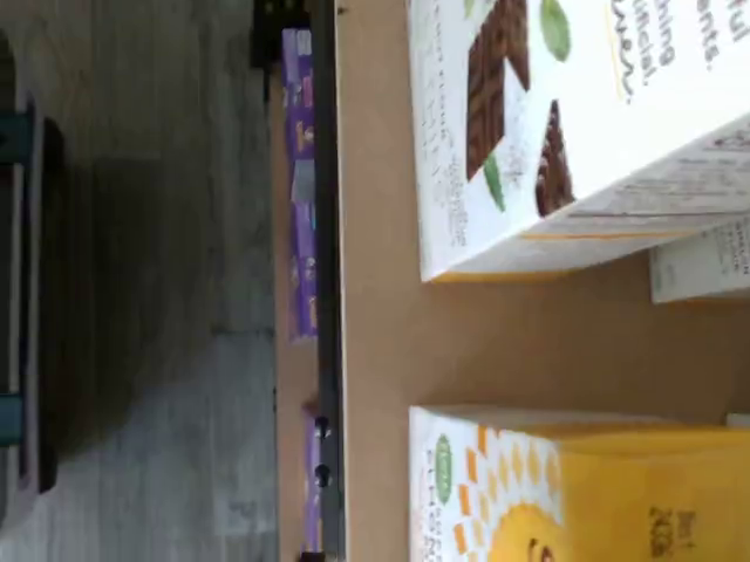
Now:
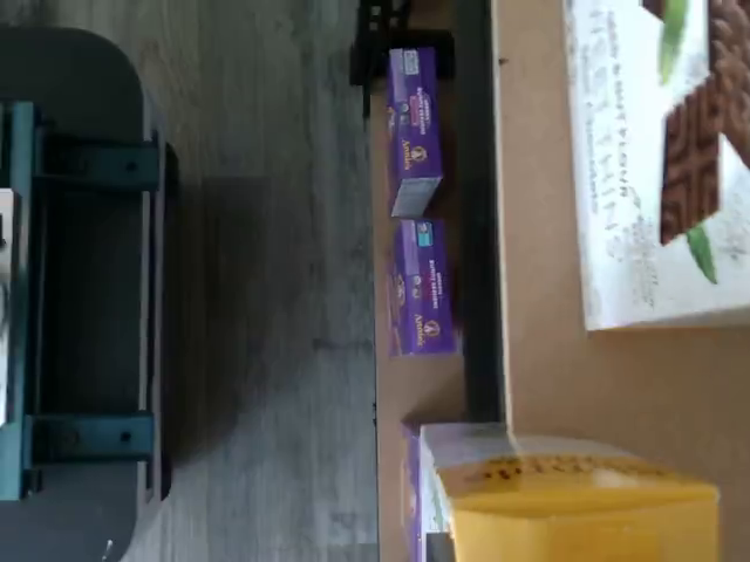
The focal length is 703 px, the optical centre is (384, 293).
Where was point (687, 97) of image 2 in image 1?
[482, 27]
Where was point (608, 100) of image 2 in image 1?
[432, 44]
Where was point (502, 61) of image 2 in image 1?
[341, 10]
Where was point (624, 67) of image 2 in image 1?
[441, 8]
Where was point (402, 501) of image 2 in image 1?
[299, 486]
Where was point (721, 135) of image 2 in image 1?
[505, 58]
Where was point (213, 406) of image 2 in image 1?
[105, 396]
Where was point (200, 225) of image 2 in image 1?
[91, 208]
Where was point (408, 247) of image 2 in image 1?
[302, 229]
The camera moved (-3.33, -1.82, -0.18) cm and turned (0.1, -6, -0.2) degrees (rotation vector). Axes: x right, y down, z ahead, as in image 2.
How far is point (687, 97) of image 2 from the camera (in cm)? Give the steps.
Same point in image 1: (482, 27)
Lens distortion: small
Without the rotation = (482, 27) rotated by (-0.1, 6, 0.2) degrees = (559, 23)
Parallax in x = 559 − 687 = -128 px
Pixels from centre = 559 − 384 = 175 px
Depth = (focal length × move right − pixels from centre × move ahead) / parallax = (703 × (-3.33) − 175 × (-0.18)) / (-128) = (-2340.99 − (-31.5)) / (-128) = -2309.49 / (-128) = 18.0 cm
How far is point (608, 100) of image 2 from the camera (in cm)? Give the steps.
Same point in image 1: (432, 44)
Lens distortion: small
Without the rotation = (432, 44) rotated by (-0.1, 6, 0.2) degrees = (508, 42)
Parallax in x = 508 − 608 = -100 px
Pixels from centre = 508 − 384 = 124 px
Depth = (focal length × move right − pixels from centre × move ahead) / parallax = (703 × (-3.33) − 124 × (-0.18)) / (-100) = (-2340.99 − (-22.32)) / (-100) = -2318.67 / (-100) = 23.2 cm
